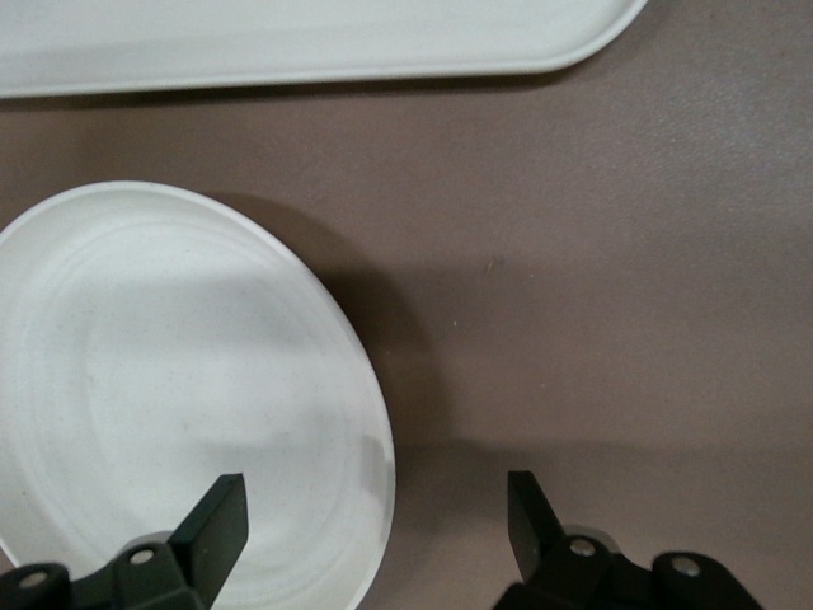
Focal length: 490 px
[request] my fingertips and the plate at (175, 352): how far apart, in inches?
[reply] 4.1 in
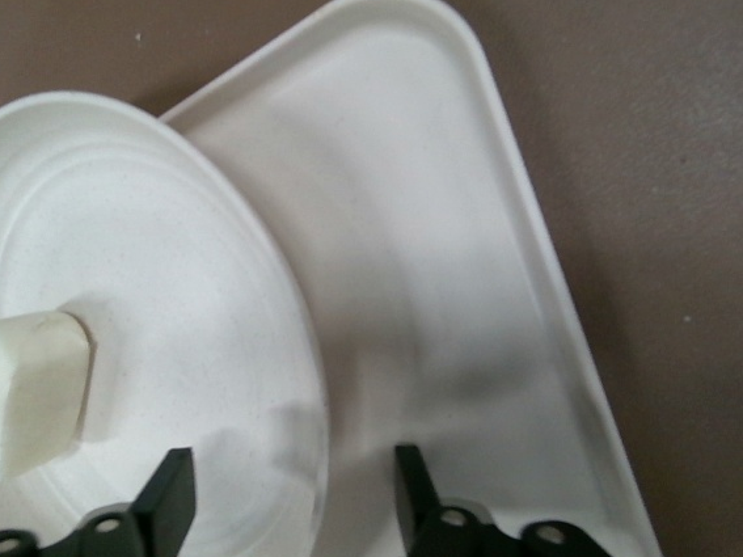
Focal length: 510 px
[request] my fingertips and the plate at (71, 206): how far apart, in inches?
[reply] 5.3 in
